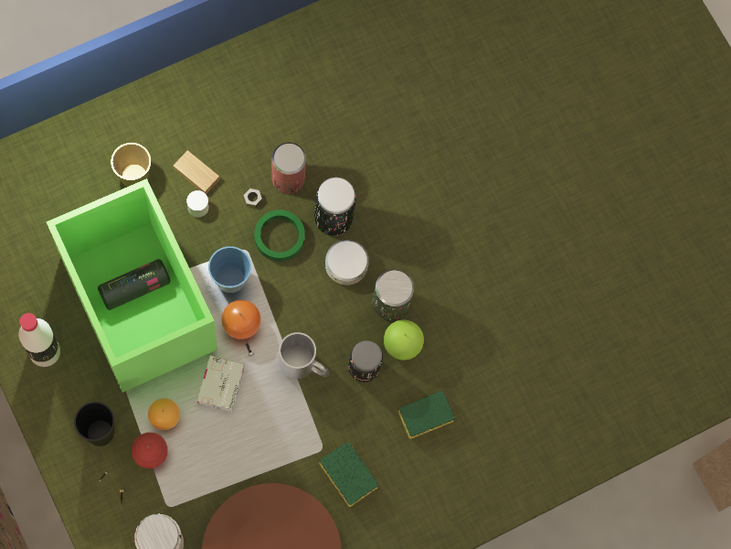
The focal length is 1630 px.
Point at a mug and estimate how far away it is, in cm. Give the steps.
Location: (299, 357)
Edges: (287, 336), (307, 375)
Size in pixels = √((307 - 287)² + (375 - 336)²) = 44 px
Real size ≈ 8.4 cm
Distance = focal length · real size / size in pixels = 1630 · 8.4 / 44 = 311.2 cm
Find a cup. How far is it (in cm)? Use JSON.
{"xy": [229, 268], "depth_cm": 321.1}
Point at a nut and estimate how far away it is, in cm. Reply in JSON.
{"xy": [255, 193], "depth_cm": 325.0}
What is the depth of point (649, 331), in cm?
323.0
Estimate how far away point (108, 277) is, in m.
3.19
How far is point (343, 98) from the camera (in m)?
3.33
